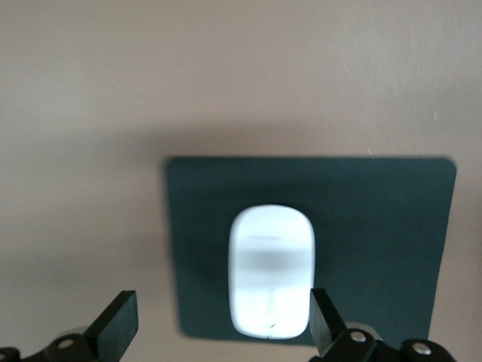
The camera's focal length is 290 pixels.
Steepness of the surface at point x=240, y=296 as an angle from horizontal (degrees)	6
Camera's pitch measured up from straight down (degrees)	16
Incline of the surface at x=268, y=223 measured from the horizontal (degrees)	18
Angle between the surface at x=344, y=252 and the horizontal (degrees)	1
